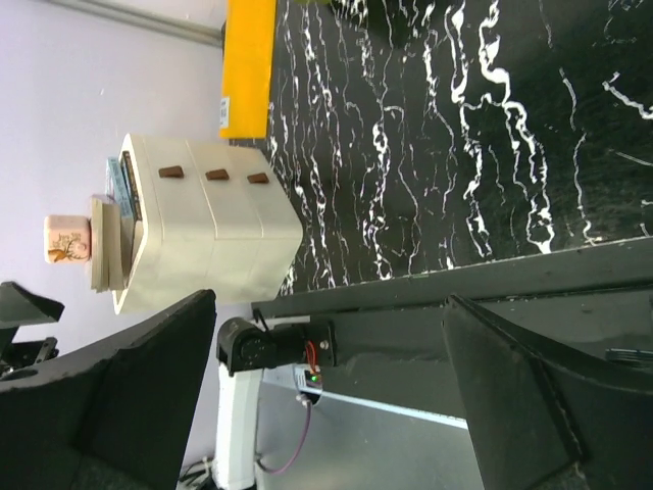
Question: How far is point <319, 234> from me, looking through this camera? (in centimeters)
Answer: 64.6 centimeters, roughly.

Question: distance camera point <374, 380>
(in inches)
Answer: The depth is 20.9 inches.

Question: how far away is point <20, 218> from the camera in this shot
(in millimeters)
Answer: Close to 753 millimeters.

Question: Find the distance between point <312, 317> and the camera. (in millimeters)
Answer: Around 662 millimeters.

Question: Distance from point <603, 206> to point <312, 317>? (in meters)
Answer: The distance is about 0.454 meters.

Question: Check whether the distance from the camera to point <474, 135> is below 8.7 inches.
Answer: Nope.

